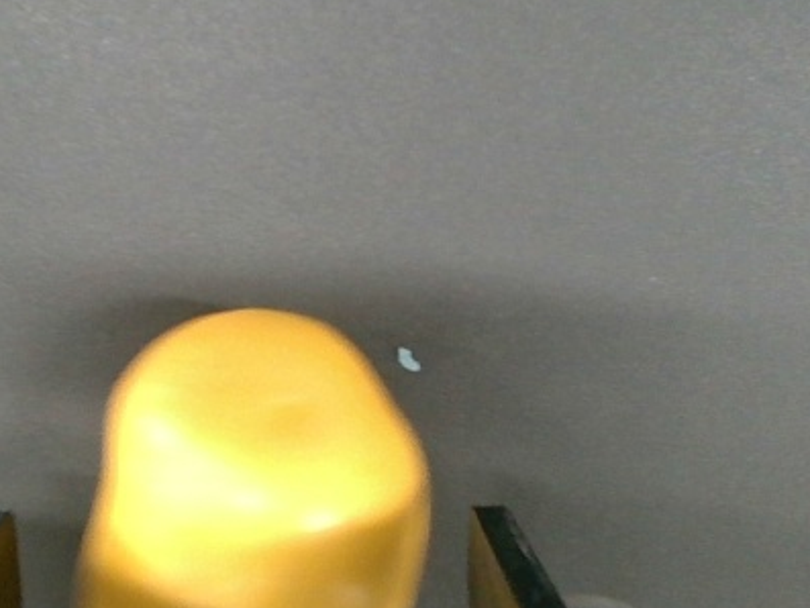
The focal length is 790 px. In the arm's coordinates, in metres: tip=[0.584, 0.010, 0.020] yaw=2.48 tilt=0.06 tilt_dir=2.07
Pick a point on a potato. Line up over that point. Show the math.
Potato: pixel (251, 529)
Spot straight below the gripper: (246, 562)
Offset right in the picture ≈ 0.002 m
Offset up in the picture ≈ 0.020 m
Picture right, in the arm's axes = (cos(yaw), sin(yaw)) = (cos(2.48), sin(2.48)) = (-0.789, 0.614)
Picture up, in the arm's axes = (-sin(yaw), cos(yaw)) = (-0.614, -0.789)
Move = offset right × picture right + offset up × picture up = 0.002 × (-0.789, 0.614) + 0.020 × (-0.614, -0.789) = (-0.014, -0.015) m
New position = tip + move = (0.584, 0.010) + (-0.014, -0.015) = (0.570, -0.005) m
Length of the move = √((-0.014)² + (-0.015)²) = 0.021 m
Lined up before moving (within 0.02 m)? 0.021 ≥ 0.02, so no
